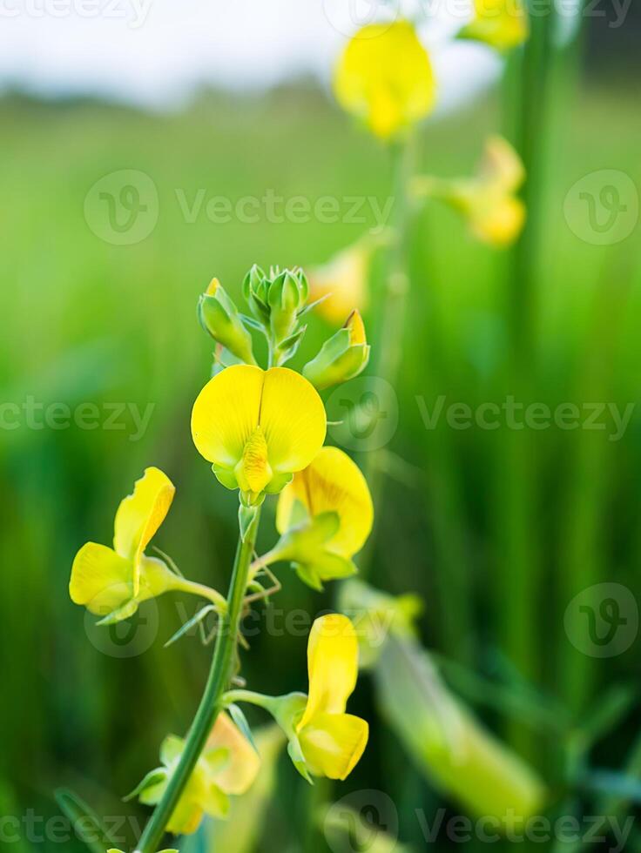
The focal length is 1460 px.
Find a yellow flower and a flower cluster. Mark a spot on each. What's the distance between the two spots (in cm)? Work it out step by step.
Yellow flower: pixel (330, 701), depth ≈ 18.5 cm
Flower cluster: pixel (309, 527), depth ≈ 19.2 cm
Gap across the image ≈ 2.2 cm
Depth gap = 19.2 - 18.5 = 0.7 cm
Distance = sqrt(gap across the image^2 + depth gap^2) = sqrt(2.2^2 + 0.7^2) = 2.3 cm
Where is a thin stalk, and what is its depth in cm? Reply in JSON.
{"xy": [391, 319], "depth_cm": 28.2}
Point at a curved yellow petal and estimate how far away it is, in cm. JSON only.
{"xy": [386, 77], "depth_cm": 28.1}
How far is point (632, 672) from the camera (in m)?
0.35
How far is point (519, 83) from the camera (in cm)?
31.1
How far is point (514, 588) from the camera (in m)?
0.32
